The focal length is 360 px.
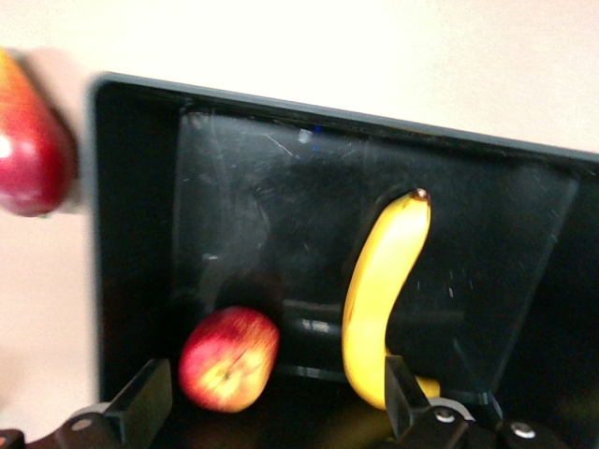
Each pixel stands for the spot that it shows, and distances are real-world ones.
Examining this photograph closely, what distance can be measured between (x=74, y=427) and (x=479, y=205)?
28.2cm

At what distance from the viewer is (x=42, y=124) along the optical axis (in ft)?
0.80

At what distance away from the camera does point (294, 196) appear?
0.29 m

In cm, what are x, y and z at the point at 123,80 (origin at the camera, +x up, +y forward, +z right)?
(7.0, 17.1, -8.5)

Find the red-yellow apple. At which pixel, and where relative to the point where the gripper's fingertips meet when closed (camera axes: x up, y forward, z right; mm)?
(229, 357), offset (-30, 95, -42)

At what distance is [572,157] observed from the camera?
18.3 centimetres

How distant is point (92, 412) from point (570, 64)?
333mm

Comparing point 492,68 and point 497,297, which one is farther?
point 497,297

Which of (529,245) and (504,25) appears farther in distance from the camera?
(529,245)

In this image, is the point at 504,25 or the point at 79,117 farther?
the point at 79,117

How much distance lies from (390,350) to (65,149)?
12.14 inches

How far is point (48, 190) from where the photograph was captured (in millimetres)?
253

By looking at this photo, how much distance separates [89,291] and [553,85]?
40.8cm

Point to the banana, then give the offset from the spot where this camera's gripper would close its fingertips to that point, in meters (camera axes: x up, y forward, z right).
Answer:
[384,291], offset (0.015, 0.109, 0.072)

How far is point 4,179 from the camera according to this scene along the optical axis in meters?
0.24

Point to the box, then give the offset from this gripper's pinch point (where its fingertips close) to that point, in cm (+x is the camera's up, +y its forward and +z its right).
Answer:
(132, 235), offset (5.8, 6.9, -9.9)

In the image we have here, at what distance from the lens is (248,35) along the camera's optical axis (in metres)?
0.25

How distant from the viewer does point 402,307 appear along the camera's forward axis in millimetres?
313

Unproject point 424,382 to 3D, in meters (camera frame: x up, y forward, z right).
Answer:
(-0.138, 0.325, 0.110)

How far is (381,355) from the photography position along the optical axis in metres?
0.29
